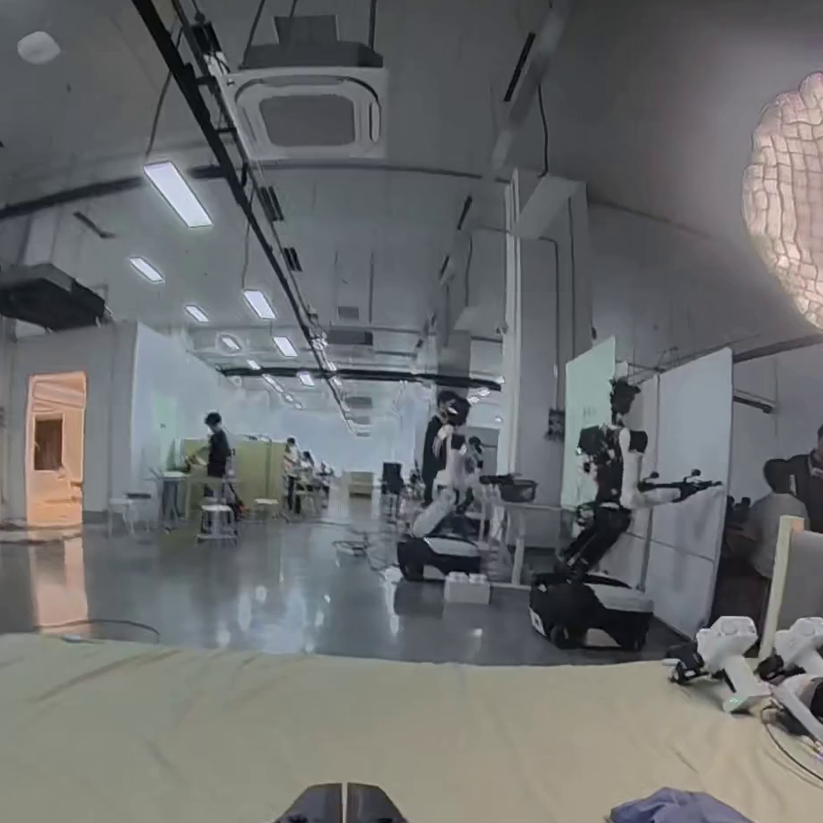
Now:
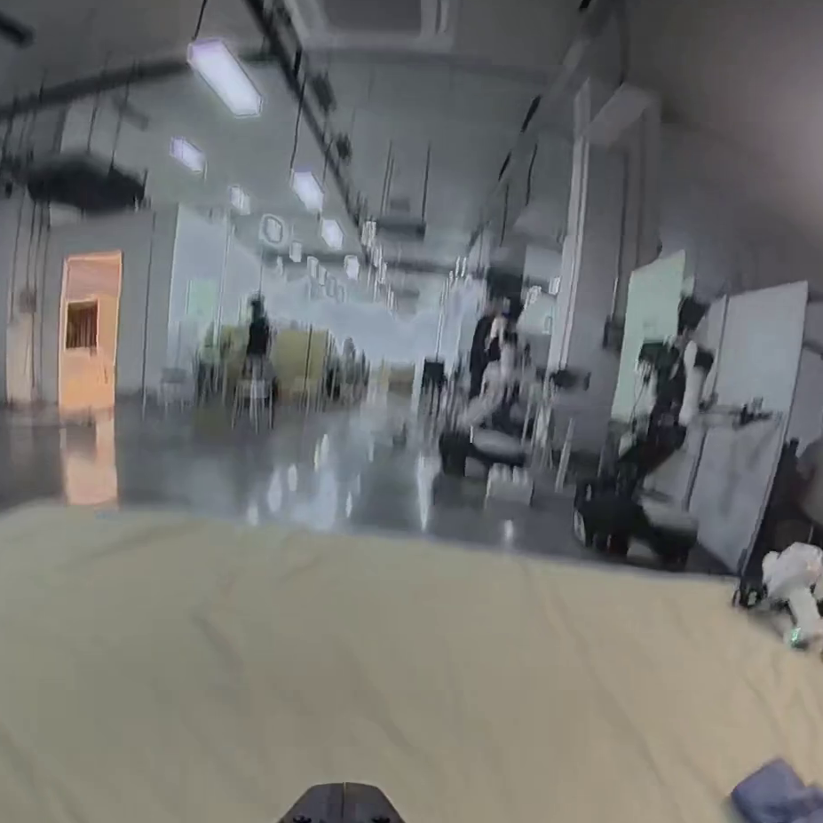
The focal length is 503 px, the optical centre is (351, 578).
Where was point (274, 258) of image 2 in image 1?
[231, 372]
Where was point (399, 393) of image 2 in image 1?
[359, 501]
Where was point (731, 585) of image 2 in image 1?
[670, 663]
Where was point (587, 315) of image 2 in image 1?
[530, 407]
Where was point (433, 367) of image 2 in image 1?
[392, 470]
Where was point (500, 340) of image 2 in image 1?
[447, 445]
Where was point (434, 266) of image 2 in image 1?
[384, 372]
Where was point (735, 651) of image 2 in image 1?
[668, 727]
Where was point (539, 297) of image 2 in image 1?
[485, 395]
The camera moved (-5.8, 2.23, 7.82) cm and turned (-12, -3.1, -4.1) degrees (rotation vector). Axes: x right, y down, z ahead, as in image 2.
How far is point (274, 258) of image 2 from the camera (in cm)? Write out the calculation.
Same point in image 1: (231, 372)
Lens distortion: too large to triangulate
Depth ~ 599.9 cm
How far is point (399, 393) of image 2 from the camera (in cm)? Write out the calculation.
Same point in image 1: (359, 501)
Lens distortion: too large to triangulate
Depth ~ 647.2 cm
